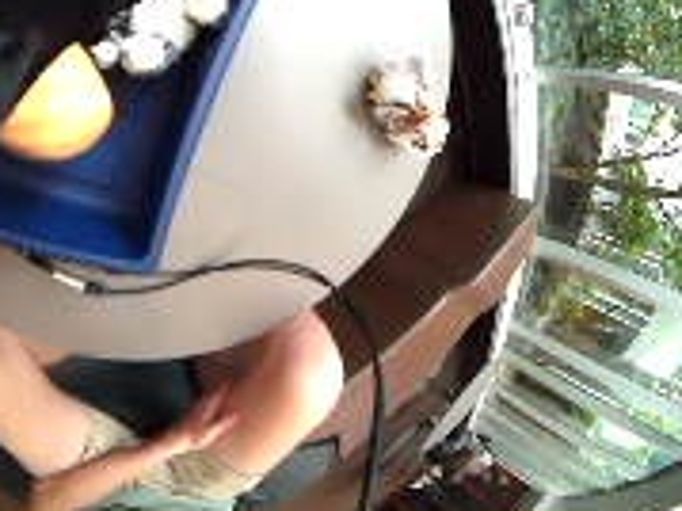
In this photo, of pixel (66, 291) and pixel (523, 17), the more distant one is pixel (523, 17).
Of pixel (455, 146) and pixel (443, 295), the more distant from the viewpoint is pixel (455, 146).
In camera coordinates, pixel (531, 85) has a depth of 1130mm.
The range from the camera to pixel (504, 223) is 1100mm.
Straight-line distance, pixel (455, 146) to pixel (523, 17): 713mm.
Seen from the camera, pixel (421, 257) lies at a depth of 1088mm.
